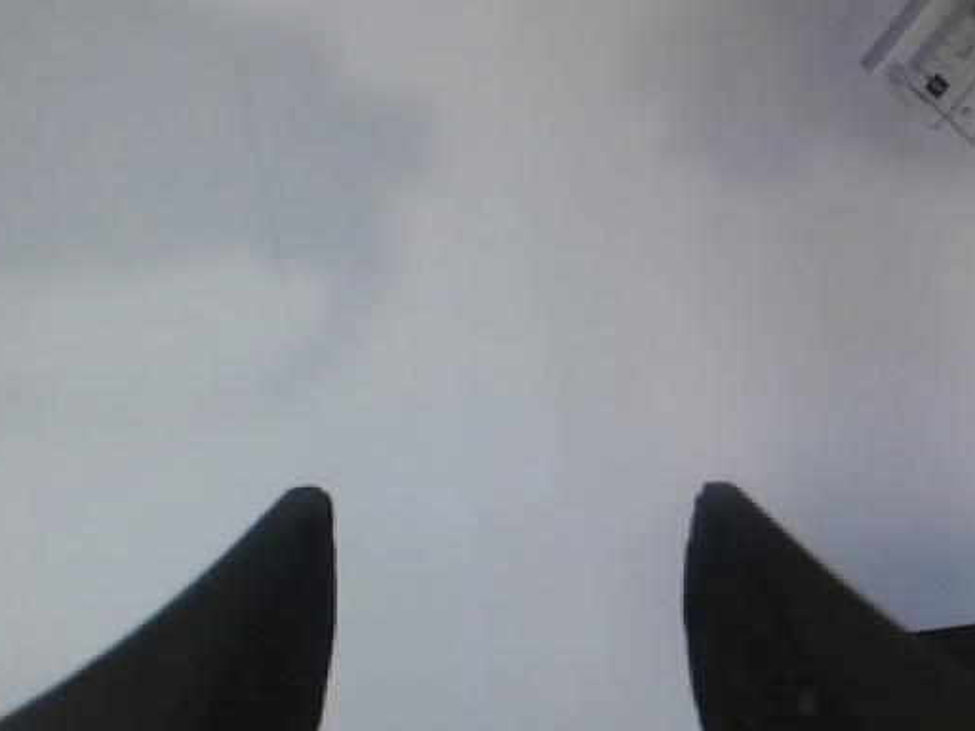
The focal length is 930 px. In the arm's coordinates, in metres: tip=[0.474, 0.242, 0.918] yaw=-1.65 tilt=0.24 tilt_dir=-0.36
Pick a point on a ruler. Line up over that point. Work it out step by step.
Ruler: pixel (939, 59)
Where the gripper would land: (468, 342)
Error right in the picture ≈ 0.129 m
Error up in the picture ≈ 0.080 m
Picture right, in the arm's axes = (cos(yaw), sin(yaw)) = (cos(-1.65), sin(-1.65)) = (-0.079, -0.997)
Picture up, in the arm's axes = (-sin(yaw), cos(yaw)) = (0.997, -0.079)
Move = error right × picture right + error up × picture up = 0.129 × (-0.079, -0.997) + 0.080 × (0.997, -0.079) = (0.070, -0.135) m
Goal = tip + move = (0.474, 0.242) + (0.070, -0.135) = (0.544, 0.107) m
Distance to move = √(0.070² + (-0.135)²) = 0.152 m
Lined up before moving (within 0.02 m)? 0.152 ≥ 0.02, so no
